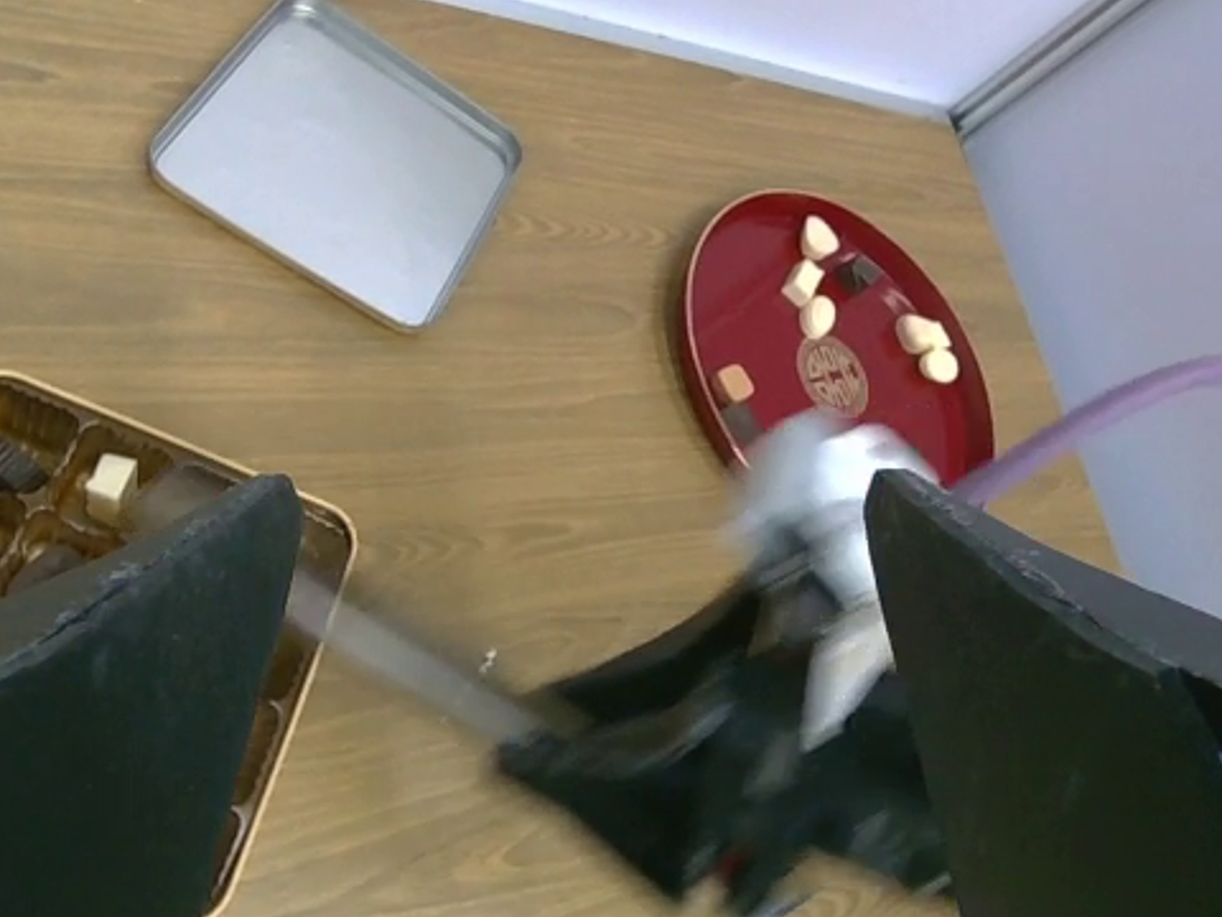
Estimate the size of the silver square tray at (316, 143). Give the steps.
Real size ≈ 18.8 cm
Opposite edges: (213, 74), (477, 242)
Size in the image = √((477 - 213)² + (242 - 74)²) = 313 px
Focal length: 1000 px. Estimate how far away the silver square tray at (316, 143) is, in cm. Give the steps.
Distance from the camera = focal length · real size / size in the image = 1000 · 18.8 / 313 = 60.1 cm
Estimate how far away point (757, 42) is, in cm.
89.7
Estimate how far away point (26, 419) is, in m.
0.438
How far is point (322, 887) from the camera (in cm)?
45.1
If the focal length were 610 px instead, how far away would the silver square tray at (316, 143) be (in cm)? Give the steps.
Distance from the camera = focal length · real size / size in the image = 610 · 18.8 / 313 = 36.6 cm
